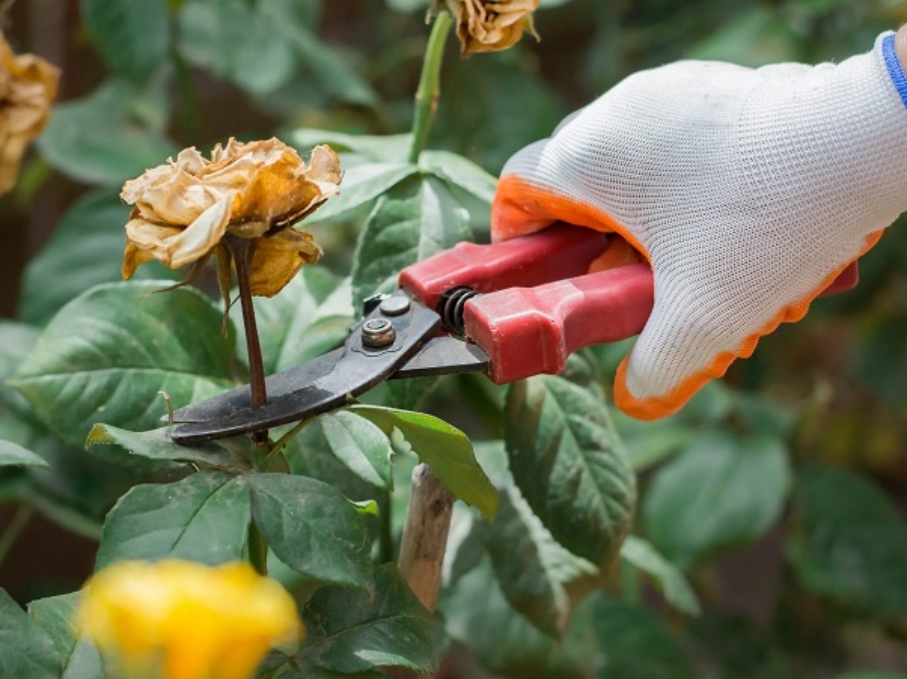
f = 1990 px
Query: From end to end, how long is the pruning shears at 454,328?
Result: Roughly 21 cm.
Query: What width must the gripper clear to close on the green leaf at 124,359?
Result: It measures about 5 cm.
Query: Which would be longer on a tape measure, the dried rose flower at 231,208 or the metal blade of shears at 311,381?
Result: The metal blade of shears, by longest dimension.
